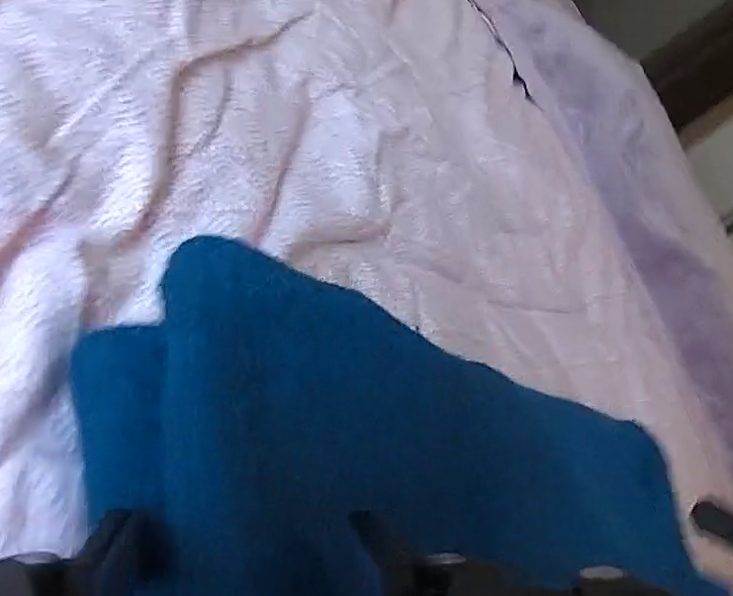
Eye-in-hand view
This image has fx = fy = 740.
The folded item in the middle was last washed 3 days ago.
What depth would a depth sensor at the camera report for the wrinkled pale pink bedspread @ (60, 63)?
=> 24.3 cm.
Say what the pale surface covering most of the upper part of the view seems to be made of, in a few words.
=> Soft, textured fabric
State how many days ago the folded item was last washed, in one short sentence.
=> It was last washed 3 days ago.
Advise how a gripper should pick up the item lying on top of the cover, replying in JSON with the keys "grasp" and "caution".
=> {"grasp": "pinch the folded layers together at an edge and lift slowly", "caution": "avoid catching the cover underneath or letting the folds come apart"}
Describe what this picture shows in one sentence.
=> A folded piece of dark blue fabric lies on a wrinkled pale pink cover with a purple area along the right, with dark gripper parts at the bottom edge.
